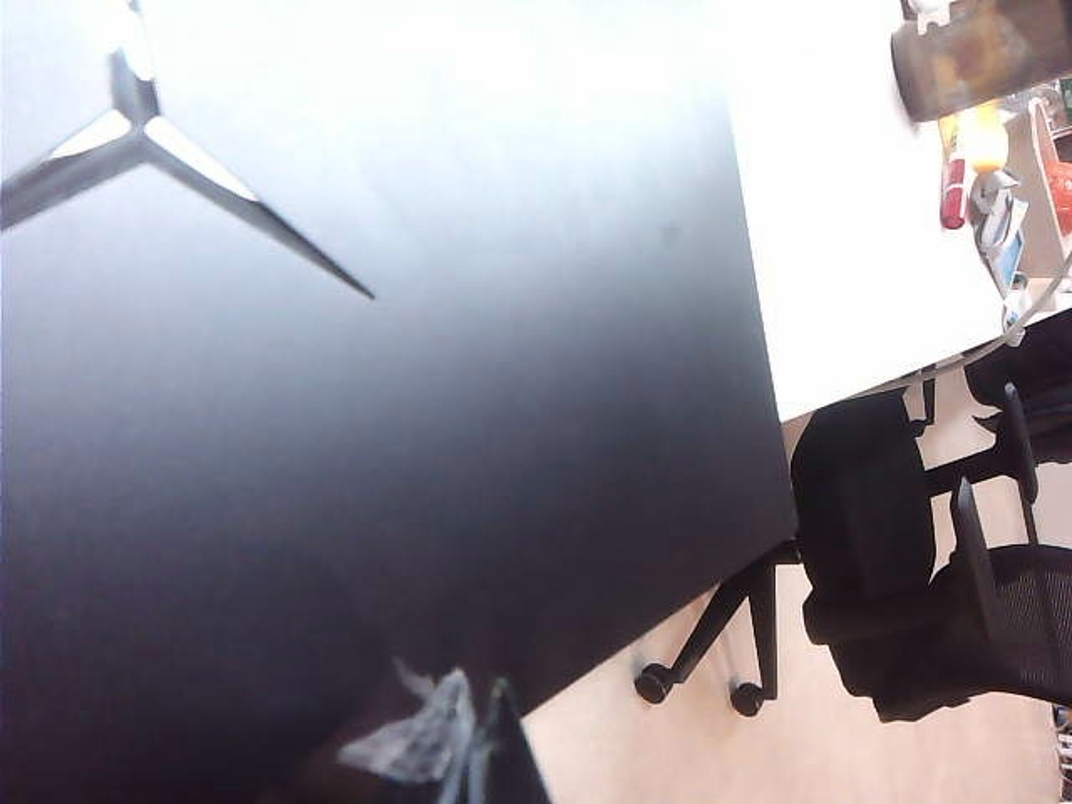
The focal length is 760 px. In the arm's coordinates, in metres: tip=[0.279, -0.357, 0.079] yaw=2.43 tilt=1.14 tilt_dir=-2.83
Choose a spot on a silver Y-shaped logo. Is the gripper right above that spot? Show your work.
Silver Y-shaped logo: at (144, 144)
Where the gripper would land: (358, 706)
Error right in the image ≈ -0.047 m
Error up in the image ≈ 0.067 m
Image right, in the arm's axes = (cos(yaw), sin(yaw)) = (cos(2.43), sin(2.43)) = (-0.757, 0.653)
Image up, in the arm's axes = (-sin(yaw), cos(yaw)) = (-0.653, -0.757)
Move = error right * image right + error up * image up = -0.047 * (-0.757, 0.653) + 0.067 * (-0.653, -0.757) = (-0.008, -0.081) m
Goal = tip + move = (0.279, -0.357) + (-0.008, -0.081) = (0.271, -0.438) m
Distance to move = sqrt((-0.008)^2 + (-0.081)^2) = 0.081 m
Lined up (within 0.02 m)? 0.081 >= 0.02, so no
